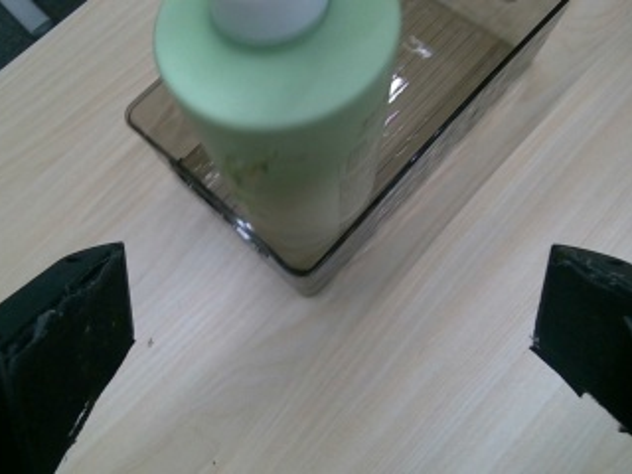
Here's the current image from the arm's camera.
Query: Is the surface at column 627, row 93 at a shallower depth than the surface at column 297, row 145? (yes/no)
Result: No.
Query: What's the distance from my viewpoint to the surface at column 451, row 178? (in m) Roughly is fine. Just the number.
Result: 0.31
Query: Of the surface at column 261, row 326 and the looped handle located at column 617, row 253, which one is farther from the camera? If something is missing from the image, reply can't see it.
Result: can't see it
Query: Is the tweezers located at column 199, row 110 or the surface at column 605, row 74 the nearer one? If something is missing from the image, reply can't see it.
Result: can't see it
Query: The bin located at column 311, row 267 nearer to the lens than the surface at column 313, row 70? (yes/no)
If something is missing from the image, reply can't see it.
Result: No.
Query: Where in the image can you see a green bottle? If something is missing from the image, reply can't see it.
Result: column 281, row 89
